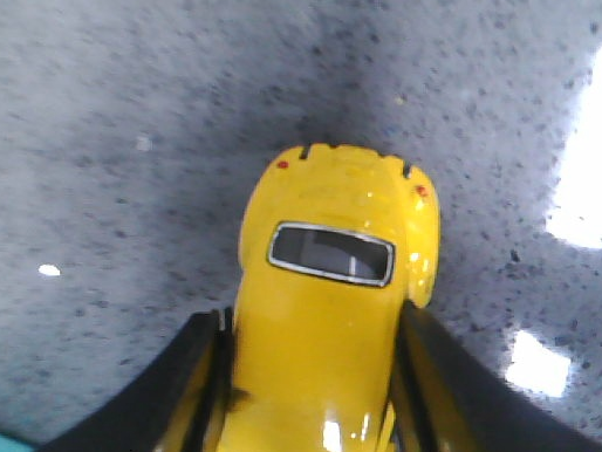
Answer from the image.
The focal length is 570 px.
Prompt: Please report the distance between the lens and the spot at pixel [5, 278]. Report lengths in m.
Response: 0.194

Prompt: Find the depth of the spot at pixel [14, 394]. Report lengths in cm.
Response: 20.2

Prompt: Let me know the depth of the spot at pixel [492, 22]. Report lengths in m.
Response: 0.142

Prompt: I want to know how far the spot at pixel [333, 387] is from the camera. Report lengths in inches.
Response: 4.5

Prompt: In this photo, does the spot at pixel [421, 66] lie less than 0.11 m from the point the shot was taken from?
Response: no

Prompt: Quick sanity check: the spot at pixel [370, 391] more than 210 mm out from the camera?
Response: no

